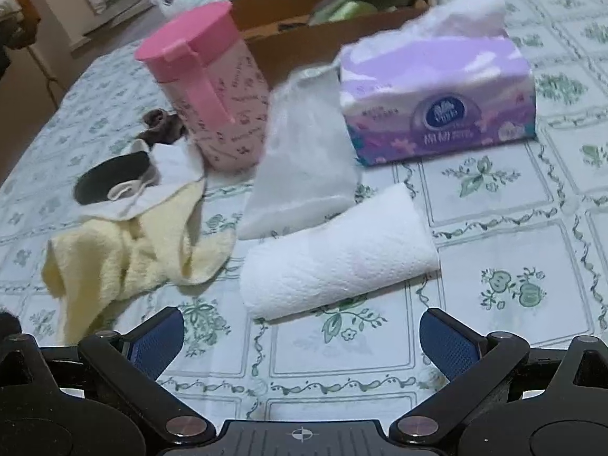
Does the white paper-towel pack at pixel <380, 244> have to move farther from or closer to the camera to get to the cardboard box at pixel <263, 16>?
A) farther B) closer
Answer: A
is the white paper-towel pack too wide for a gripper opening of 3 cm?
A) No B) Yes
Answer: B
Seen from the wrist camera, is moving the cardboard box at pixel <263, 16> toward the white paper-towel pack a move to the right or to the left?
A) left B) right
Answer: B
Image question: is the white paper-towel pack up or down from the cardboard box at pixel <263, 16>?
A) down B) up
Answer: A
